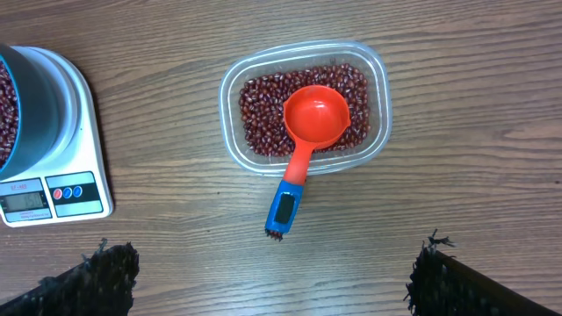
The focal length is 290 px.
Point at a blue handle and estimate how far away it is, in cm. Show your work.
Position in the image: (284, 209)
Endpoints: (276, 230), (291, 184)
Apparent size = sqrt((291 - 276)**2 + (230 - 184)**2) = 48 px
Actual size ~ 4.4 cm
Distance from the camera = focal length * actual size / apparent size = 290 * 4.4 / 48 = 26.6 cm
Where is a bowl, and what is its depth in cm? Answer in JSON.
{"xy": [299, 56], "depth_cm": 26.7}
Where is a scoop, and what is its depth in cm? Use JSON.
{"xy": [317, 110], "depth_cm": 28.6}
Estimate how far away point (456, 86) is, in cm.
31.8
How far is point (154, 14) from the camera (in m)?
0.350
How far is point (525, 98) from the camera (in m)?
0.311
